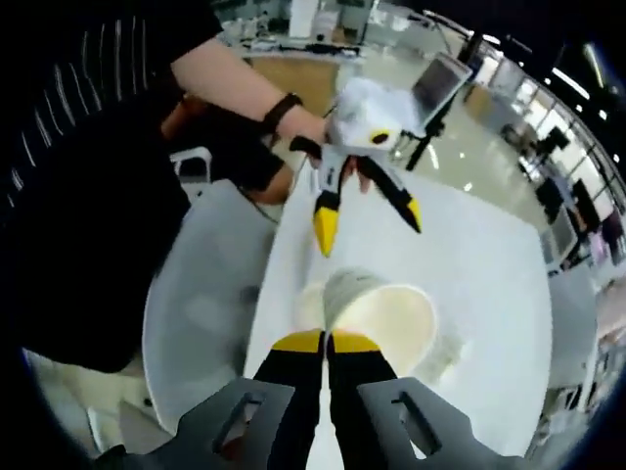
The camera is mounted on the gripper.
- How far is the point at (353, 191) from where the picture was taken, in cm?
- 53.3cm.
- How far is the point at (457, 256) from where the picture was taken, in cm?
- 49.2cm.
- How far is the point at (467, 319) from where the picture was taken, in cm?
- 41.0cm.
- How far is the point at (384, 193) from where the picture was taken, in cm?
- 28.3cm.
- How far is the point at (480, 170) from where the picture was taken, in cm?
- 226.6cm.
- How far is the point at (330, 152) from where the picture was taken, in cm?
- 23.5cm.
